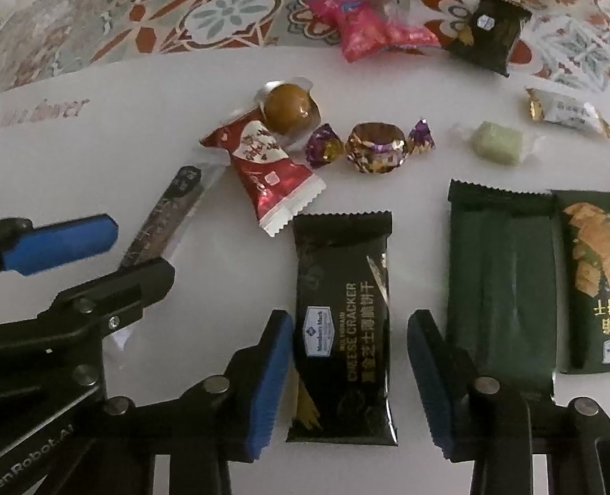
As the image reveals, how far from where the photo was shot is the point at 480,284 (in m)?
0.12

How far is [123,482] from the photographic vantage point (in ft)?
0.17

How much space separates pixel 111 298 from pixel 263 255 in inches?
2.55

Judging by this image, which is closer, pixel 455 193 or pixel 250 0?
pixel 455 193

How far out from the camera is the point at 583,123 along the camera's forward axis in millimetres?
134

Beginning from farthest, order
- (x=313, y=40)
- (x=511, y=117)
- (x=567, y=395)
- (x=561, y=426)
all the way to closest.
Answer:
1. (x=313, y=40)
2. (x=511, y=117)
3. (x=567, y=395)
4. (x=561, y=426)

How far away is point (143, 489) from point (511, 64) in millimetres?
249

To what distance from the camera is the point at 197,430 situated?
66 millimetres

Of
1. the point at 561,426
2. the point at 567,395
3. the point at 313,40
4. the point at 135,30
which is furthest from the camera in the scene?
the point at 135,30

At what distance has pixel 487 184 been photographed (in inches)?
5.45

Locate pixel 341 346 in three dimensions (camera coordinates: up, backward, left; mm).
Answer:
(-35, -119, -12)

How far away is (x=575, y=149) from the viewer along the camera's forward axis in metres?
0.14

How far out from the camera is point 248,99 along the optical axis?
0.579ft

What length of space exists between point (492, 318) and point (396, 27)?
155 millimetres

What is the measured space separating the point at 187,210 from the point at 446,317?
113 mm

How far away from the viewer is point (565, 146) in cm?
13.7

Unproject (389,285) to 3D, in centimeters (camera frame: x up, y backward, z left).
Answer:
(-1.5, -13.1, -3.2)

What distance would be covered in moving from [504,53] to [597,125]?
6.8 centimetres

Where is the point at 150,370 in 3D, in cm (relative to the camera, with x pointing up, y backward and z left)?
(-5.4, -13.6, 6.9)

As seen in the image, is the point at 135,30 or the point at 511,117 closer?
the point at 511,117

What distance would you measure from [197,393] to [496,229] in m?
0.12

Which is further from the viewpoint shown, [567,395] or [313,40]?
[313,40]

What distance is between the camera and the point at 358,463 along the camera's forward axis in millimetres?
111
